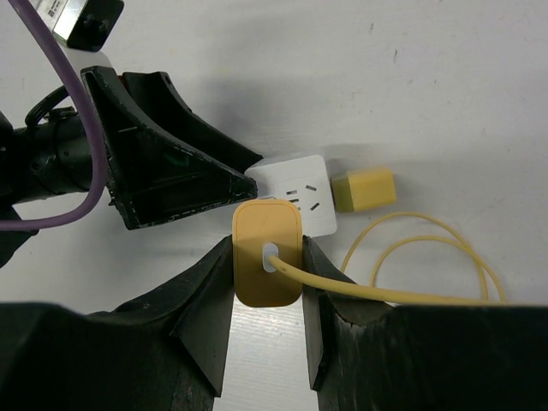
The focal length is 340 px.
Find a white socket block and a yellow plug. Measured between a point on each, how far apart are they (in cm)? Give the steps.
White socket block: at (297, 180), depth ≈ 23.8 cm
Yellow plug: at (360, 190), depth ≈ 24.2 cm
Difference across the image ≈ 4.6 cm
Depth difference = 24.2 − 23.8 = 0.4 cm
Straight-line distance = √(difference across the image² + depth difference²) = √(4.6² + 0.4²) = 4.6 cm
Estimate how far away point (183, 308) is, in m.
0.08
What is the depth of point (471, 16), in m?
0.29
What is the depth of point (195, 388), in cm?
8.4
